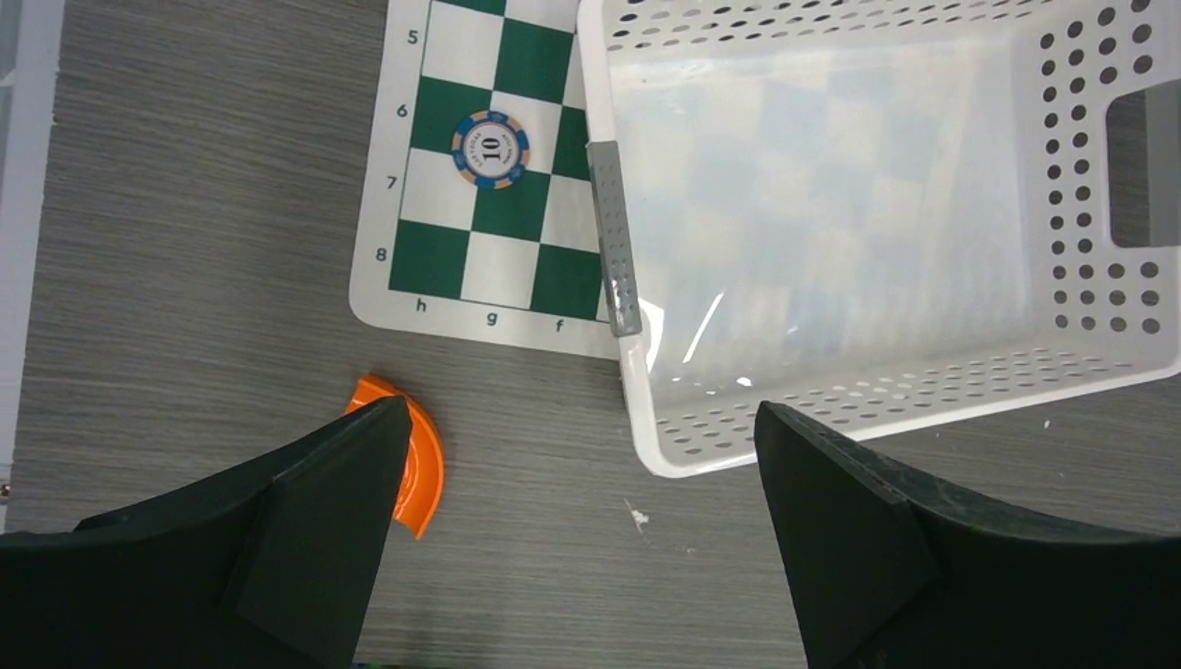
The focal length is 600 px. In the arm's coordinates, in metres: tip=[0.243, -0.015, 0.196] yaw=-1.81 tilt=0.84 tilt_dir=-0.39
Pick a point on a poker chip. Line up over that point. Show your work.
Poker chip: pixel (489, 142)
Where the gripper would land: (526, 354)
Error right in the image: about -0.020 m
Error up in the image: about 0.111 m
Image right, in the arm's axes = (cos(yaw), sin(yaw)) = (cos(-1.81), sin(-1.81)) = (-0.237, -0.972)
Image up, in the arm's axes = (-sin(yaw), cos(yaw)) = (0.972, -0.237)
Move = error right * image right + error up * image up = -0.020 * (-0.237, -0.972) + 0.111 * (0.972, -0.237) = (0.113, -0.007) m
Target = tip + move = (0.243, -0.015) + (0.113, -0.007) = (0.356, -0.022) m
Distance to move = sqrt(0.113^2 + (-0.007)^2) = 0.113 m
Lined up already (within 0.02 m)? 0.113 >= 0.02, so no
